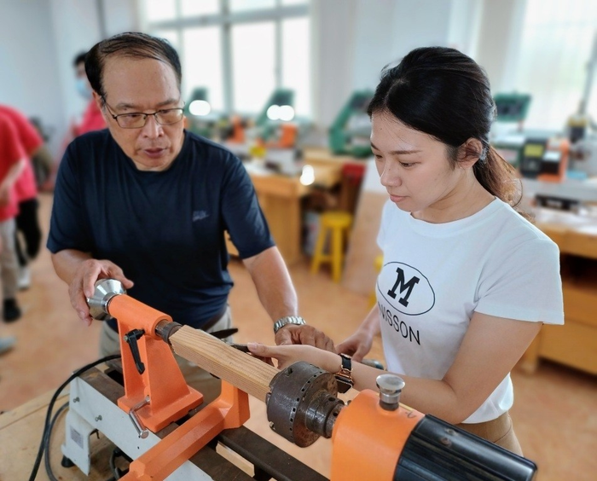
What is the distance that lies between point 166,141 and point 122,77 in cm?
19

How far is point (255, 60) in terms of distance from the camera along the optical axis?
518cm

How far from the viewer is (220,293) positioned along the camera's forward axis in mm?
1472

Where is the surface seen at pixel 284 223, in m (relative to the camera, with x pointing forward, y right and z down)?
(4.24, -0.13, -0.16)

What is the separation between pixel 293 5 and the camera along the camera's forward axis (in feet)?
15.0

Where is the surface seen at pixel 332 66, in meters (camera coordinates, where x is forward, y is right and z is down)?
(4.13, 0.31, -1.59)

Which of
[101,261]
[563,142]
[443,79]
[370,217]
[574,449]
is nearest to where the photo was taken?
[443,79]

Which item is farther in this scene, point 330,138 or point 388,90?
point 330,138

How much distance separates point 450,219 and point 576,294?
187 cm

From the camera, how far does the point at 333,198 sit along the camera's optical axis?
13.4 ft

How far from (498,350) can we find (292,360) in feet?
1.31

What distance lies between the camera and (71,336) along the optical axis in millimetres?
3051

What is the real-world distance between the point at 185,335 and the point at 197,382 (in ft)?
1.66

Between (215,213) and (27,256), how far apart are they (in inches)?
121

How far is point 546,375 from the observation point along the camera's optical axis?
2.67 m

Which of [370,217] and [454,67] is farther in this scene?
[370,217]

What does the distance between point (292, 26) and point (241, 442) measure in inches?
184

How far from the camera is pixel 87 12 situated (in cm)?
629

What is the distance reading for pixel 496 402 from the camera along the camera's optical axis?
1027 mm

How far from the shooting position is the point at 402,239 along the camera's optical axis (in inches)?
43.5

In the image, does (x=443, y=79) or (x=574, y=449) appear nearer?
(x=443, y=79)

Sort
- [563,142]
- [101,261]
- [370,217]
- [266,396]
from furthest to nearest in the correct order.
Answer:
1. [370,217]
2. [563,142]
3. [101,261]
4. [266,396]

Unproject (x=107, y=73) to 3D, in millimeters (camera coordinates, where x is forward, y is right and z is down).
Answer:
(1163, -491, -428)
